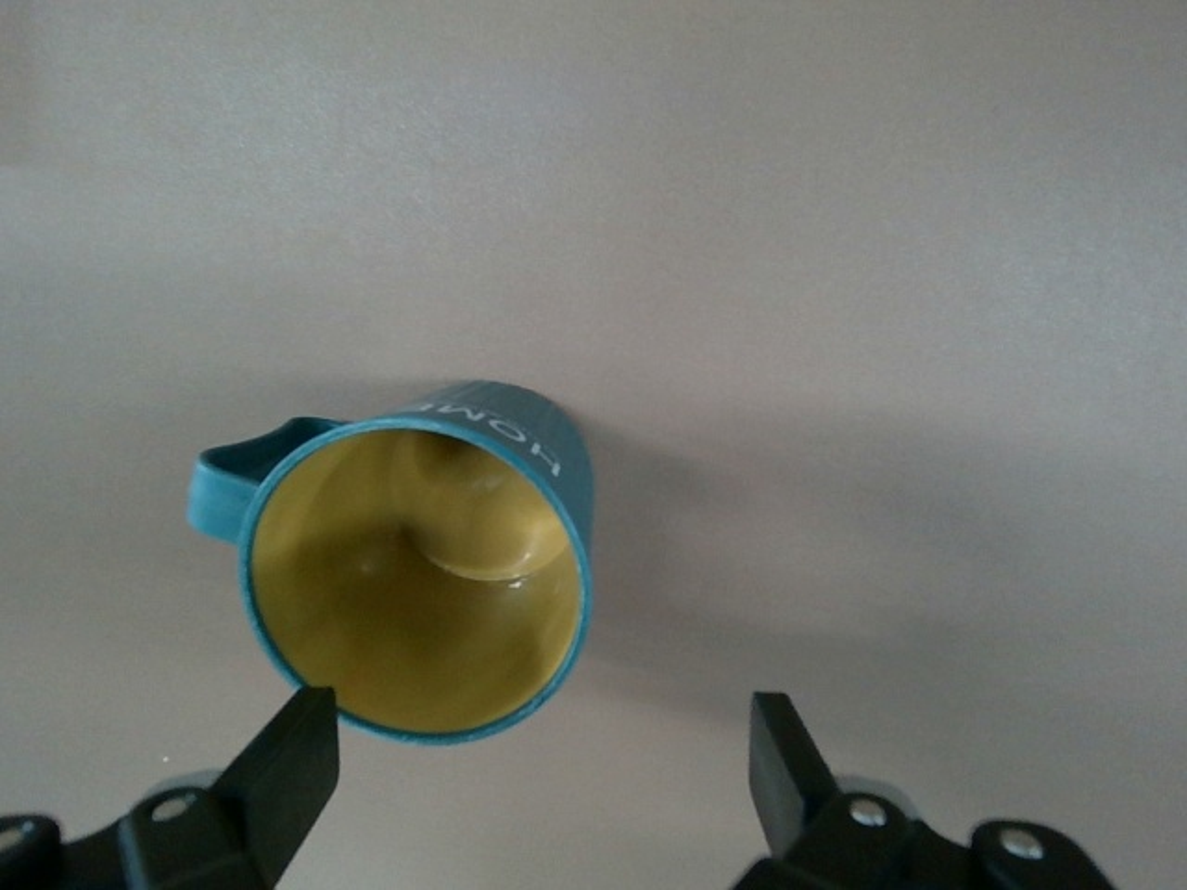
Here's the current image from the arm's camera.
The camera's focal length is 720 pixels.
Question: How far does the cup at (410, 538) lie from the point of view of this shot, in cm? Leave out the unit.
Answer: 26.1

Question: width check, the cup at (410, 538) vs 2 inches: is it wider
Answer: Yes

